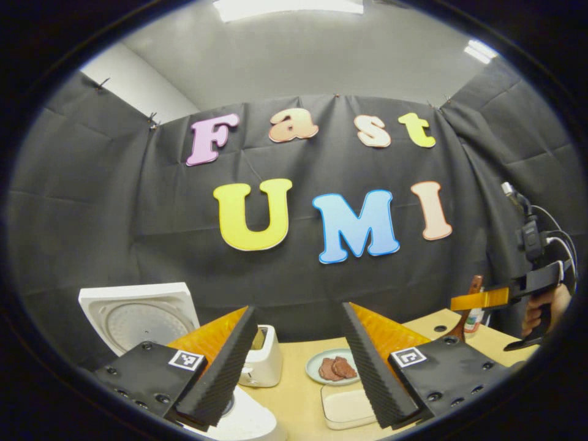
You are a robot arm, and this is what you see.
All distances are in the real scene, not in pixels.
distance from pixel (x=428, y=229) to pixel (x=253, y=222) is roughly 80.1 centimeters
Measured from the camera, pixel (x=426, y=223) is 75.5 centimeters away.
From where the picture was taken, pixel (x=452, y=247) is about 72.8 centimeters away.
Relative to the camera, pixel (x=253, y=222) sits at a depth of 82.9 centimeters.
